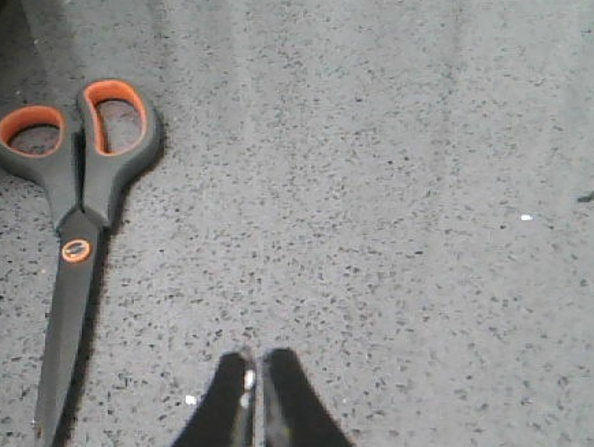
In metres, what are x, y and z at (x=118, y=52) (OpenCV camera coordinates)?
(-0.102, -0.097, 0.376)

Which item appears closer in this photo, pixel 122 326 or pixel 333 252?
pixel 122 326

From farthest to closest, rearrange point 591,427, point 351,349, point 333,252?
point 333,252 > point 351,349 > point 591,427

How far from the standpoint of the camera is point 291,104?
332 millimetres

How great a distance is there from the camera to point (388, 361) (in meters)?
0.22

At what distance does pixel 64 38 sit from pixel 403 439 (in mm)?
306

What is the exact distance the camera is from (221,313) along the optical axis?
0.24 m

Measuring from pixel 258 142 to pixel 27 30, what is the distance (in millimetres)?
187

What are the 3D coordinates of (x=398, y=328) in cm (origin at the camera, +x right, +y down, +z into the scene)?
(3.4, 3.6, 23.1)

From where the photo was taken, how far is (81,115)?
317mm

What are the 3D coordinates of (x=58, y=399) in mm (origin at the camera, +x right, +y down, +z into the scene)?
(-75, 55, 208)

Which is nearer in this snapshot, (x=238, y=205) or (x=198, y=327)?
(x=198, y=327)

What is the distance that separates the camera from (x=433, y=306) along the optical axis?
0.24 metres

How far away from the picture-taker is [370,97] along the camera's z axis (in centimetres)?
33.4

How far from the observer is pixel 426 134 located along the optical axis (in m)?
0.31

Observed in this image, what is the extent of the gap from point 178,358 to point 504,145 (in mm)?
173

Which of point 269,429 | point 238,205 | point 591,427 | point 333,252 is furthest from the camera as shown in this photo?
point 238,205

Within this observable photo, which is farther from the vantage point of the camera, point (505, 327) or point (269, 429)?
point (505, 327)

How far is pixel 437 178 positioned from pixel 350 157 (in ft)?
0.13

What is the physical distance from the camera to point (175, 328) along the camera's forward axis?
0.766 ft

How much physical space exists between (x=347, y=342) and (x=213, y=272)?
0.192 ft

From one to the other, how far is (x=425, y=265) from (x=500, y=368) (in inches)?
1.88

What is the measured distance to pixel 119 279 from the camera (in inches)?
9.86
